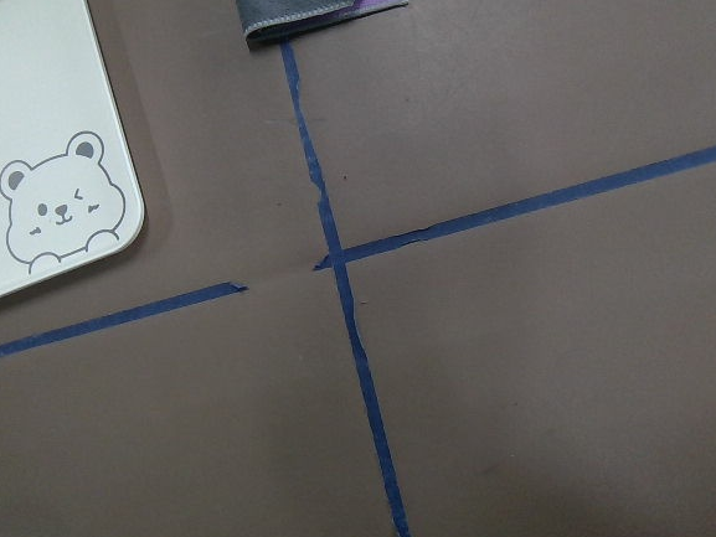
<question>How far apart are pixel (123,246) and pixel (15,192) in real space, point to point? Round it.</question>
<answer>Around 0.12 m, point to point.</answer>
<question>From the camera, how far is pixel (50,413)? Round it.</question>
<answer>I'd say 0.46 m.</answer>
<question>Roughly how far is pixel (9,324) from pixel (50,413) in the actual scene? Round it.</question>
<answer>Best guess: 0.08 m.</answer>
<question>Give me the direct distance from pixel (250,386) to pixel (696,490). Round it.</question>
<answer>About 0.31 m.</answer>
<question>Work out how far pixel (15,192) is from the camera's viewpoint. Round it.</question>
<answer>The camera is 0.48 m from pixel (15,192).</answer>
